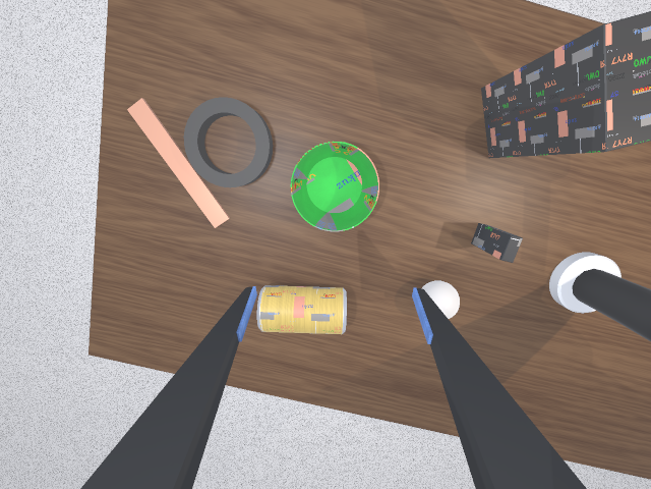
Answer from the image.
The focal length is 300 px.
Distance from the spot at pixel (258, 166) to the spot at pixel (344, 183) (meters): 0.118
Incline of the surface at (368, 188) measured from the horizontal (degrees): 71
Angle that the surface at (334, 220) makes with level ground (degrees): 71
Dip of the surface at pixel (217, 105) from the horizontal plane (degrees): 0
